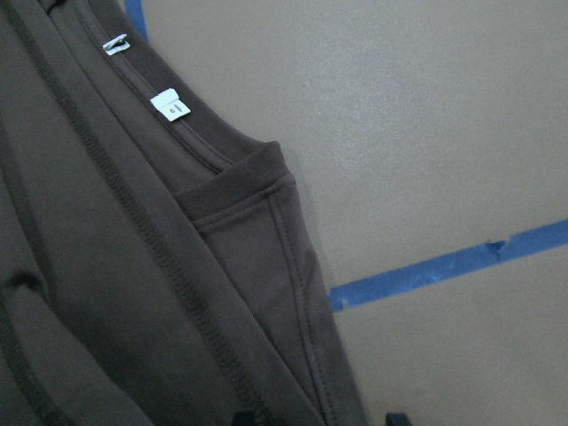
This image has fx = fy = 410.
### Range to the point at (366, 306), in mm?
Approximately 168 millimeters

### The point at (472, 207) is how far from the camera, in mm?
Approximately 181 millimeters

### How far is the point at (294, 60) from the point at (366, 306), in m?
Approximately 0.133 meters

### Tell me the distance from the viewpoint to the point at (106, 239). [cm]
Approximately 18.8 centimeters

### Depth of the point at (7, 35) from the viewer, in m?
Approximately 0.242 meters

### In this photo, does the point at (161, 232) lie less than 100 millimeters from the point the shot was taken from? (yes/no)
No

